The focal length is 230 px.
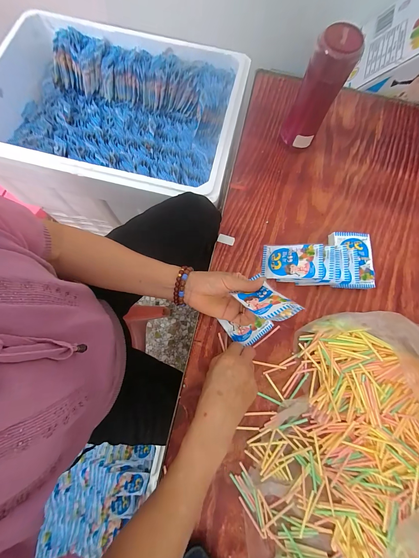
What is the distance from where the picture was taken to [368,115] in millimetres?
529

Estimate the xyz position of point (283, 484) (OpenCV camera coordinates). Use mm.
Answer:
(115, 321, 359)

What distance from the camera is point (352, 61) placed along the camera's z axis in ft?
1.089

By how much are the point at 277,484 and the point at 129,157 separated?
75.3 centimetres

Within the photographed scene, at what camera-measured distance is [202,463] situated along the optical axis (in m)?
0.266

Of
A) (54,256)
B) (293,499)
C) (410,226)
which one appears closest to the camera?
(54,256)

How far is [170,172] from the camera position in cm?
59.3

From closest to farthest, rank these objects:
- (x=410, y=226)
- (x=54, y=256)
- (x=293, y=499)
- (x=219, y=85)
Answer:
(x=54, y=256), (x=293, y=499), (x=410, y=226), (x=219, y=85)

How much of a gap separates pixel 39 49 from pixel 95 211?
0.442 m

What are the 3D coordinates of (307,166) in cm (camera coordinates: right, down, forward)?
(20.8, -23.8, 48.8)

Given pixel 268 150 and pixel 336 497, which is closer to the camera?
pixel 336 497

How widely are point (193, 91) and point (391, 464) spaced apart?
852 millimetres

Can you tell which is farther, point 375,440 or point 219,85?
point 219,85

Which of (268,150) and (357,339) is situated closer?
(357,339)

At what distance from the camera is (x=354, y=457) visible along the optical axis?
0.371 m

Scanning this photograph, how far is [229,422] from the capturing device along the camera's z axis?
0.286 meters

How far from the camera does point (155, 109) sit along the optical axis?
652 mm

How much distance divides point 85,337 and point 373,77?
0.804 m

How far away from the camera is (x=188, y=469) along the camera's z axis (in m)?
0.264

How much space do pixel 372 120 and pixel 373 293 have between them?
40.3 cm

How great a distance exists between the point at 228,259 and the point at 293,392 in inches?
10.22

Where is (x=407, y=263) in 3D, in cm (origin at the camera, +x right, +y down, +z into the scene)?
(38.7, -3.0, 45.0)

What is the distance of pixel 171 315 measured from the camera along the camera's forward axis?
3.383 feet
